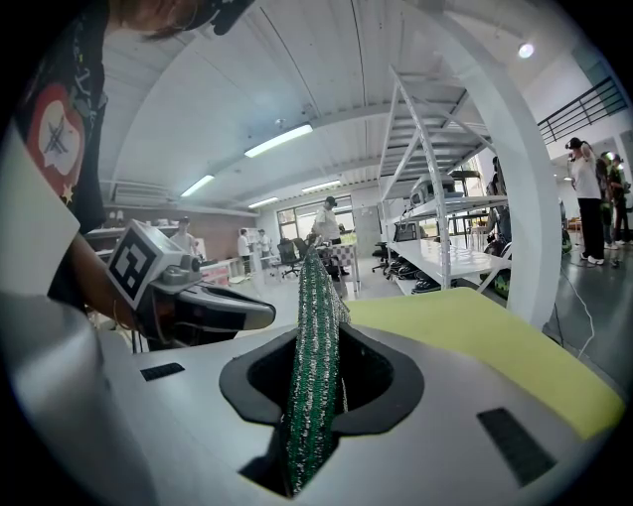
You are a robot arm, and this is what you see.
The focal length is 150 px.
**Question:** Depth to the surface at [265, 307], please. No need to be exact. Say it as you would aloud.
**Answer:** Sixteen centimetres.

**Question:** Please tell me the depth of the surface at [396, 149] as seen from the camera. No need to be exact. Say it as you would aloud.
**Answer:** One hundred forty-eight centimetres.

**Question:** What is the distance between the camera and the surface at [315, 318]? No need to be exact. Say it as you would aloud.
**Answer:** Eight centimetres.

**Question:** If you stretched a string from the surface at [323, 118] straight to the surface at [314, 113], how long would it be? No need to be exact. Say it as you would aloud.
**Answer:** Seventeen centimetres.

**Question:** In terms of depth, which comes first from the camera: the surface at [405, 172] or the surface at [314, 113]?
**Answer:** The surface at [405, 172].

